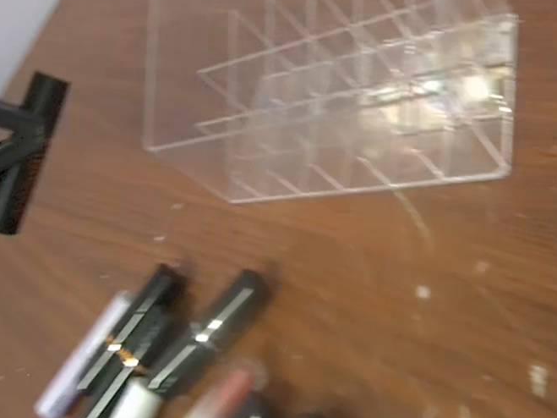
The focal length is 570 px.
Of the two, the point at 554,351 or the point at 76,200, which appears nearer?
the point at 554,351

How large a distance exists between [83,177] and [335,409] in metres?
0.32

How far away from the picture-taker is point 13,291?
19.04 inches

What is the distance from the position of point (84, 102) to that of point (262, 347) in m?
0.35

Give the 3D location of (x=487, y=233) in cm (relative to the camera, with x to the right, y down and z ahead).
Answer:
(9.2, 0.9, 24.6)

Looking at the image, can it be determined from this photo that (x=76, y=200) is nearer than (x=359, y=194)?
No

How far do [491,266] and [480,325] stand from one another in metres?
0.02

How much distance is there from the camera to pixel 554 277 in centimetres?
22.2

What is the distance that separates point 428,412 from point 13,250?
405 millimetres

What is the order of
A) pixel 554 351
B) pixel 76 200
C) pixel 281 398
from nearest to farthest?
pixel 554 351 → pixel 281 398 → pixel 76 200

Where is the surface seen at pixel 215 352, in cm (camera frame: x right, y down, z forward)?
(-3.2, 6.8, 31.2)

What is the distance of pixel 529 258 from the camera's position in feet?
0.76

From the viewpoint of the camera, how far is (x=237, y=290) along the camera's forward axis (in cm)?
30.8

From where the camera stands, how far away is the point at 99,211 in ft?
1.49

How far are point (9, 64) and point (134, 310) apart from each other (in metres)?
0.57

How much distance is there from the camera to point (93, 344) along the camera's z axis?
1.203 ft

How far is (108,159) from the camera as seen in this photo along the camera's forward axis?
47.7 cm

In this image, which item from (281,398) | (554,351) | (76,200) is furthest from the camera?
(76,200)

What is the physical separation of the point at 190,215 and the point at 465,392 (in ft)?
0.69

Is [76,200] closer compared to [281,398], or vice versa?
[281,398]

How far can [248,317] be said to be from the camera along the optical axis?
0.31 meters

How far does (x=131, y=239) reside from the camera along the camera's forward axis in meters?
0.41

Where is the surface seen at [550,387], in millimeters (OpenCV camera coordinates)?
(99, 59, 210)
